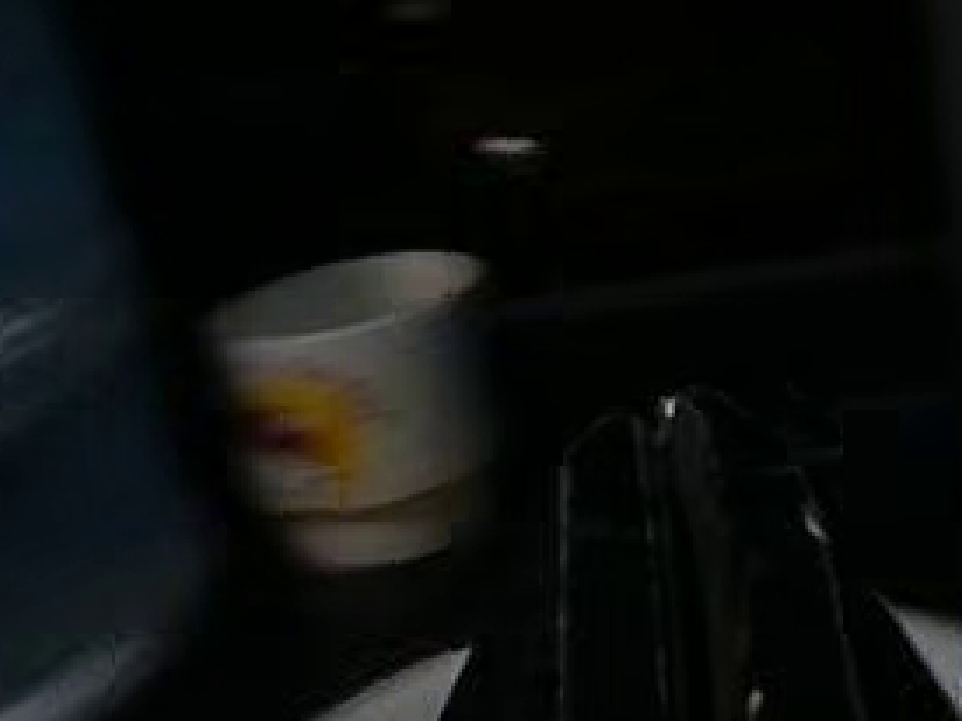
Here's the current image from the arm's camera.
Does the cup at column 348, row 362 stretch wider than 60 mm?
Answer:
Yep
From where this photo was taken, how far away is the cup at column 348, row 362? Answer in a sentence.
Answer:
The camera is separated from the cup at column 348, row 362 by 428 mm.
